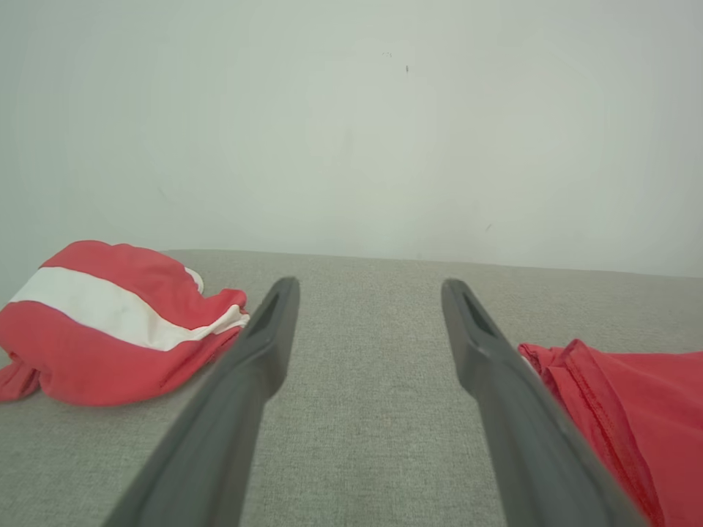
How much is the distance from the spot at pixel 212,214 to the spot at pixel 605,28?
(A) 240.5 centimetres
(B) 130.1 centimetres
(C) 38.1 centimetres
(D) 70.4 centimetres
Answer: (D) 70.4 centimetres
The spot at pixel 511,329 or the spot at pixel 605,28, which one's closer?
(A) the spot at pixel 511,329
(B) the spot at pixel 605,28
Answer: (A) the spot at pixel 511,329
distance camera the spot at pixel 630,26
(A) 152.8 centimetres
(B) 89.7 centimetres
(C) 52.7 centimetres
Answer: (C) 52.7 centimetres
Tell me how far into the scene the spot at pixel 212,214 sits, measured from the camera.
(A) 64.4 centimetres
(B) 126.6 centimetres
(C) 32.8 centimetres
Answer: (A) 64.4 centimetres
